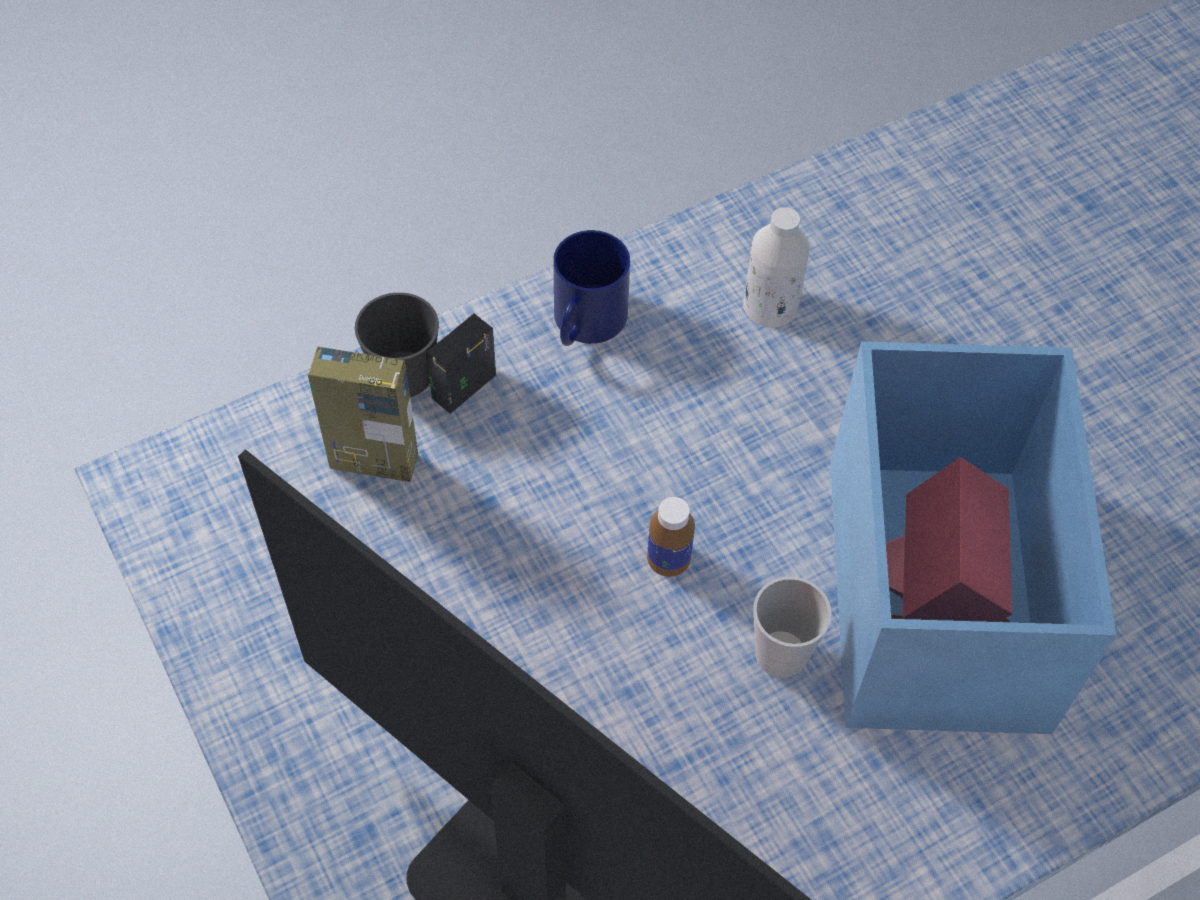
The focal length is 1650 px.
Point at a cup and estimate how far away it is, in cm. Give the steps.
Position in the image: (789, 622)
Edges: (790, 577), (795, 674)
Apparent span = sqrt((795 - 790)^2 + (674 - 577)^2) = 97 px
Real span ≈ 9.7 cm
Depth = focal length * real span / apparent span = 1650 * 9.7 / 97 = 165.0 cm
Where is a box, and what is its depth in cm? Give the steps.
Position in the image: (364, 413)
Edges: (318, 420), (411, 406)
Apparent span = sqrt((411 - 318)^2 + (420 - 406)^2) = 94 px
Real span ≈ 9.7 cm
Depth = focal length * real span / apparent span = 1650 * 9.7 / 94 = 170.3 cm
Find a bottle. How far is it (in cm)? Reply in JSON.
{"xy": [671, 538], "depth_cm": 161.8}
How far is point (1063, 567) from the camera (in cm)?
154.2
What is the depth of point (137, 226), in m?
3.121
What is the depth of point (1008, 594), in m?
1.523
